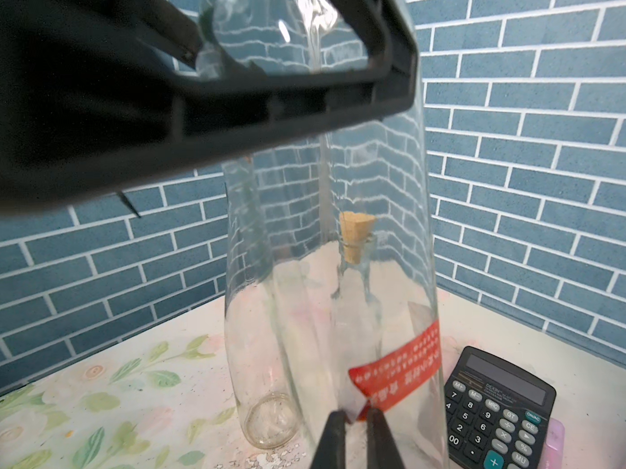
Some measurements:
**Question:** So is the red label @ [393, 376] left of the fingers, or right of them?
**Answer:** right

